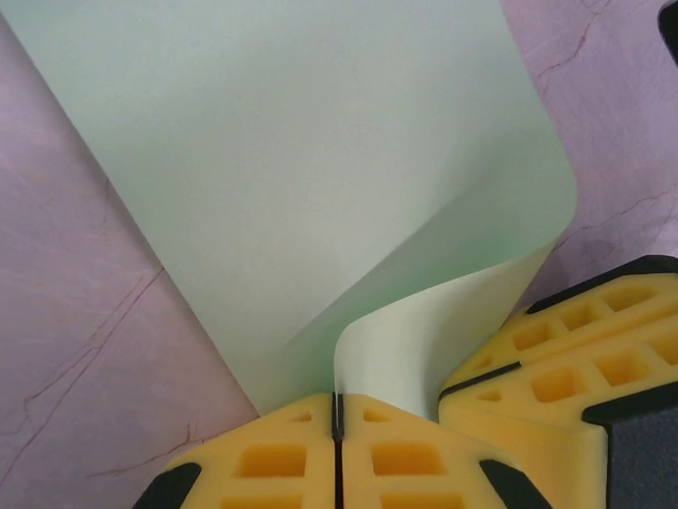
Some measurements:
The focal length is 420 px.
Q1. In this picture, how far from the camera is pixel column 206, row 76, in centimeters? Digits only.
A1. 7.4

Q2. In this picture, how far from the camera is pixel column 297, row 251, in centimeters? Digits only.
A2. 8.7

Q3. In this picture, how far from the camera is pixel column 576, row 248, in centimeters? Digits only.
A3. 13.6

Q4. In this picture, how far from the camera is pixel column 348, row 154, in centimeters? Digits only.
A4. 9.0

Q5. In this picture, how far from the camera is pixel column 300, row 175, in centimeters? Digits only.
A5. 8.5

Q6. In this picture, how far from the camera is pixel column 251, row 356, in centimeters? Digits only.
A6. 8.4

